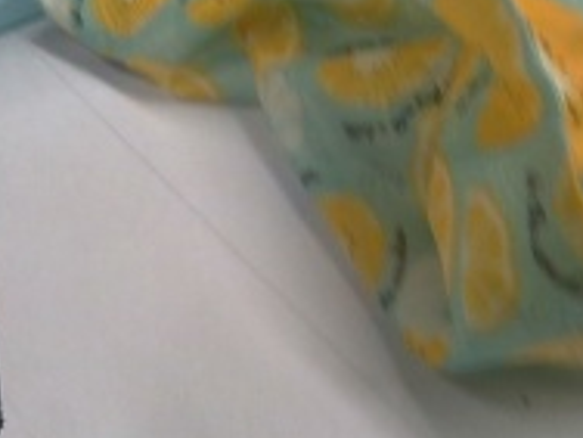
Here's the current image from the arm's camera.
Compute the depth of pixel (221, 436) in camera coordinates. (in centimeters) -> Around 20.0 centimeters.
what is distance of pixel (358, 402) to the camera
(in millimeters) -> 209 millimeters, roughly.
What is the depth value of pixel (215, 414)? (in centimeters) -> About 20.4 centimeters from the camera.
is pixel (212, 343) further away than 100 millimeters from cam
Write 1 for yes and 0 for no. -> 1
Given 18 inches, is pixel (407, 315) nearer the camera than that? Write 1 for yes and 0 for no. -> 1
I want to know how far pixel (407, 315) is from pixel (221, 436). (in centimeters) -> ~6.9 centimeters
